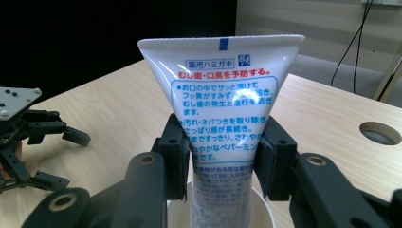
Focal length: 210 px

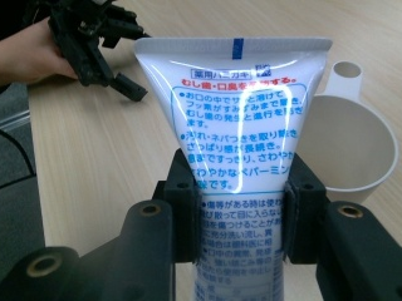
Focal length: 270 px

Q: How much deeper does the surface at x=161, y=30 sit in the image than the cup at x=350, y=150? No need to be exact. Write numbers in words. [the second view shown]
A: Twenty-four centimetres
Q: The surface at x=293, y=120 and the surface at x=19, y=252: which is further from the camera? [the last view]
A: The surface at x=19, y=252
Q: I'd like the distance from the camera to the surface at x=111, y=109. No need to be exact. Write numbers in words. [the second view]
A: Thirty-five centimetres
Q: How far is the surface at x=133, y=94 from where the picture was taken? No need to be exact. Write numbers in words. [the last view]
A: Thirty-three centimetres
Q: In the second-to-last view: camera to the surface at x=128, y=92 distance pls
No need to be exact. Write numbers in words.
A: Forty-seven centimetres
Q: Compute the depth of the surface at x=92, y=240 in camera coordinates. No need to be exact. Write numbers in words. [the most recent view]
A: Twenty-five centimetres
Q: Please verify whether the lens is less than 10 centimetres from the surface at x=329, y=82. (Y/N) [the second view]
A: N
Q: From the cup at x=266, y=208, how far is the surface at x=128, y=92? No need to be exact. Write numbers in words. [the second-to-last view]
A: Forty centimetres
